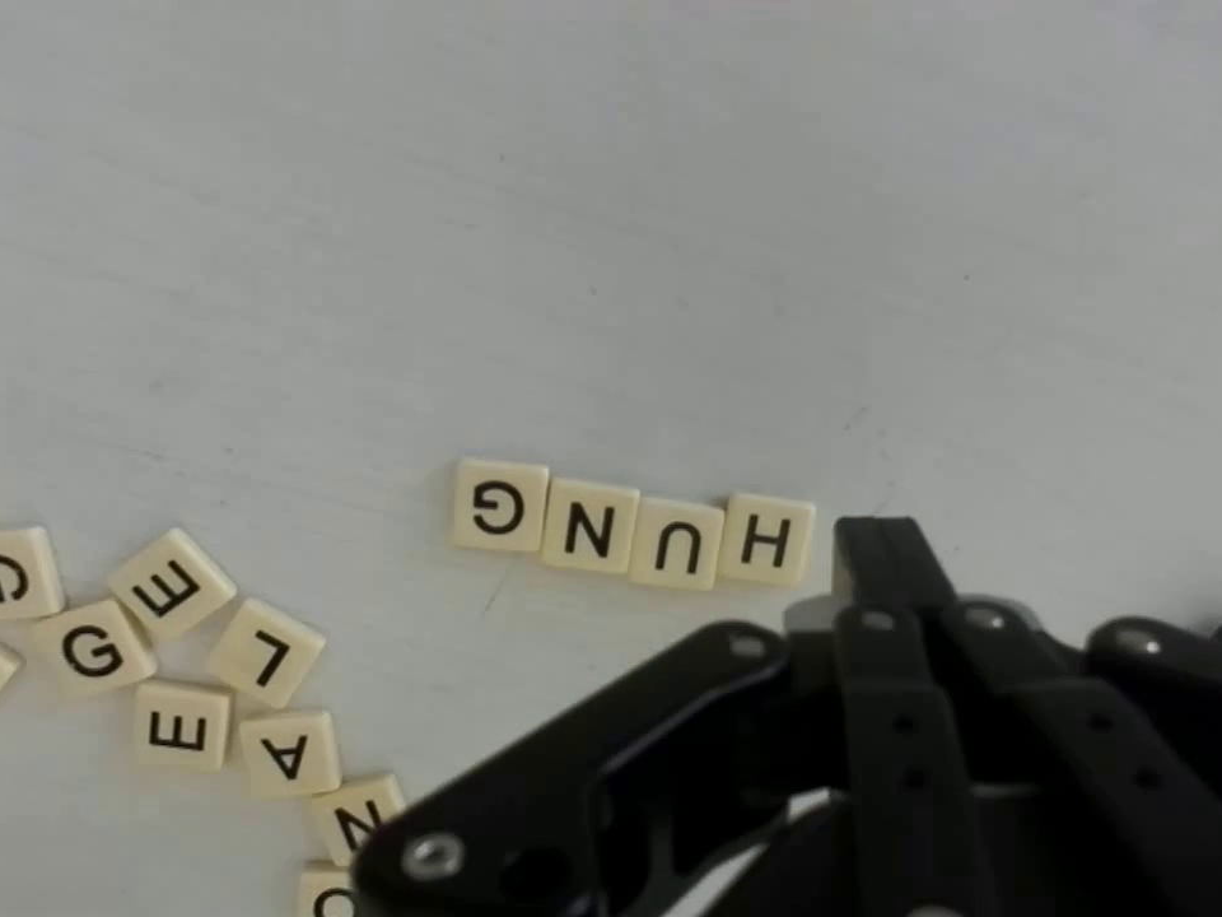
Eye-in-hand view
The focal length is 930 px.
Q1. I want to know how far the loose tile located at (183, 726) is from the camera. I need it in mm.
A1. 202 mm

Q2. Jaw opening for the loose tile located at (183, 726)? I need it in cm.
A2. 2.0 cm

